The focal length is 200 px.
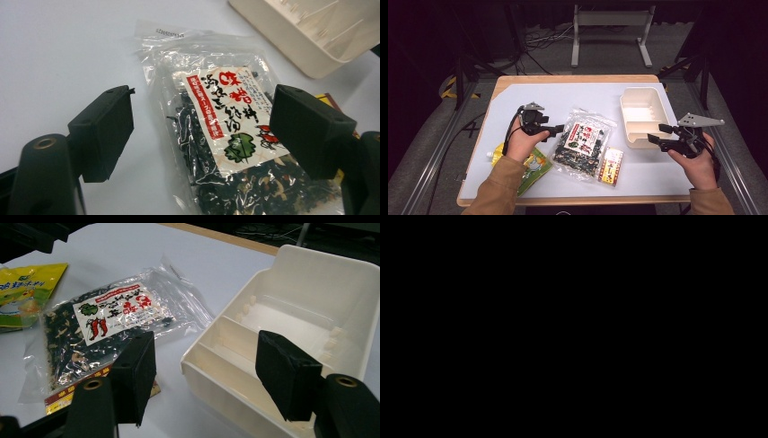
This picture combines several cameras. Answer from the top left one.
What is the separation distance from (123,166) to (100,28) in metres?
0.180

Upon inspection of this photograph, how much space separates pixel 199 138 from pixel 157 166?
4.8cm

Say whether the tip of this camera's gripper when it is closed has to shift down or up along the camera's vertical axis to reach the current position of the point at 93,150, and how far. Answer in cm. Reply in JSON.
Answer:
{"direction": "down", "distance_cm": 2.1}

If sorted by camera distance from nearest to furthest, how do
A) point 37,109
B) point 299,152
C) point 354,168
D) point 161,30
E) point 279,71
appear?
1. point 354,168
2. point 299,152
3. point 37,109
4. point 161,30
5. point 279,71

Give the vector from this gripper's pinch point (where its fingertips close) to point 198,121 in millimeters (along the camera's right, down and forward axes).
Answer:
(4, 18, 88)

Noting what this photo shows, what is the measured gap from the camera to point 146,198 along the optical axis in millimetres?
170

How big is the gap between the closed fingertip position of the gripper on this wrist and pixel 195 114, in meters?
0.092

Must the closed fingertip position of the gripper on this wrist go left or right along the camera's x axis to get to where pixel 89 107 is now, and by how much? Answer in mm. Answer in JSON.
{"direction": "left", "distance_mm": 48}

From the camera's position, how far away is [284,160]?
194 millimetres

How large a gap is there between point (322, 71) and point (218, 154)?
22.2 cm

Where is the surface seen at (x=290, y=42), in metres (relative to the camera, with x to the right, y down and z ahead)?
(0.153, -0.099, 0.294)

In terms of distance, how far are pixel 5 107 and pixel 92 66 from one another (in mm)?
86

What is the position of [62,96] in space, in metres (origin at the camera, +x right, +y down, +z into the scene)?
(-0.128, -0.011, 0.193)

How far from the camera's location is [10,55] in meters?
0.199

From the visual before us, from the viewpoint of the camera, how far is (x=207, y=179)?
0.169 meters

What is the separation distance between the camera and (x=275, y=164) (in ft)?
0.620

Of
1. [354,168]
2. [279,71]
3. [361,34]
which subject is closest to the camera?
[354,168]

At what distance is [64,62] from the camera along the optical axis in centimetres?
21.2

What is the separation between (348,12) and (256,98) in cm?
26.3

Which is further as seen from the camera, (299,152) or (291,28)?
(291,28)

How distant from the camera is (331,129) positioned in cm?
7.3

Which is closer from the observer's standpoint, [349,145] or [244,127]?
[349,145]

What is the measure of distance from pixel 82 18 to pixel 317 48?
31.6 centimetres

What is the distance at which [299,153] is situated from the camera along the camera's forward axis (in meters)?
0.089

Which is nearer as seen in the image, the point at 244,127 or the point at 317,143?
the point at 317,143

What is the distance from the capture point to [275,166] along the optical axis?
0.188 m

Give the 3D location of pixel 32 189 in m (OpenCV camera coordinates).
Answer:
(-0.042, 0.022, 0.051)
